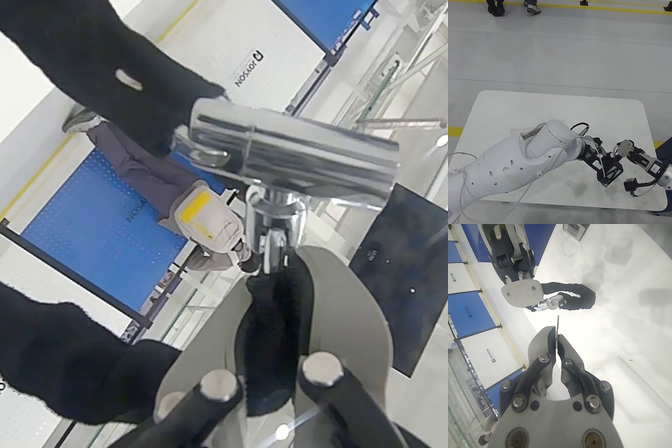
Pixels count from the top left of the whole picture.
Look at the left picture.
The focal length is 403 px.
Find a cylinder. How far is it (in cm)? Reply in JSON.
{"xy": [302, 151], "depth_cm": 9.3}
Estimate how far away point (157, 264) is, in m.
2.932
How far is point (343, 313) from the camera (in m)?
0.091
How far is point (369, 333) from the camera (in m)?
0.088
